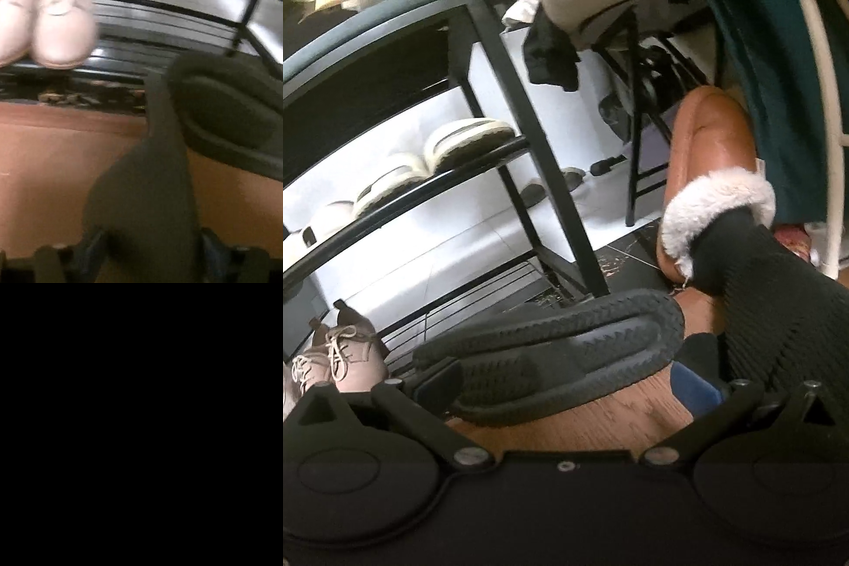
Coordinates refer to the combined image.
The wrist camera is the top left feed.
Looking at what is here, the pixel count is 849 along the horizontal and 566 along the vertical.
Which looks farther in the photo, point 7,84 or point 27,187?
point 7,84

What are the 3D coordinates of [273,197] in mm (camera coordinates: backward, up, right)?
(-335, -66, 159)

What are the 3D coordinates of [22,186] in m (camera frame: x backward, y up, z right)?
(-0.271, -0.041, -0.113)

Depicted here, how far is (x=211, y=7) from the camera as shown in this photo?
839 millimetres

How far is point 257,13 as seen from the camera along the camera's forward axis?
946mm

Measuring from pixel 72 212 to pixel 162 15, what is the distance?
1.745 feet

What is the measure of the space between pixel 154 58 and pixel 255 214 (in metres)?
0.310

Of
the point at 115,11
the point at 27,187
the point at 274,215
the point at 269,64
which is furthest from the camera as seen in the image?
the point at 115,11

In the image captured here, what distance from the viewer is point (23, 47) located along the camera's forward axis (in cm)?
31.8

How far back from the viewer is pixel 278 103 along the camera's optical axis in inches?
11.74

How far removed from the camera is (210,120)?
1.093ft

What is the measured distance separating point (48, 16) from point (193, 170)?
24.8 centimetres

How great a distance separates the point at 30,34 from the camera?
0.327 m

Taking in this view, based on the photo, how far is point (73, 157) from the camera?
1.020ft

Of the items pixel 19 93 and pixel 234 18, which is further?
pixel 234 18

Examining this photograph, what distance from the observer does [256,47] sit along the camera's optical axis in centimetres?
54.0

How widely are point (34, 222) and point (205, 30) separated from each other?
58.1cm
